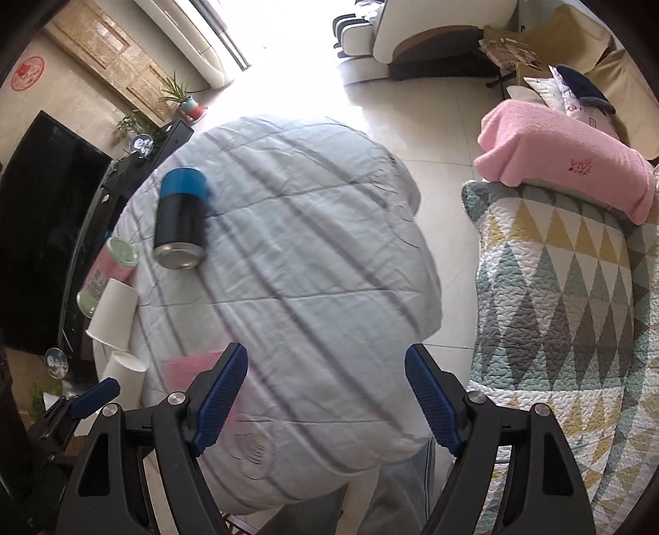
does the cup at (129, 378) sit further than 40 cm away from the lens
Nope.
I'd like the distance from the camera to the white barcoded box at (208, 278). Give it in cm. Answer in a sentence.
I don't see a white barcoded box.
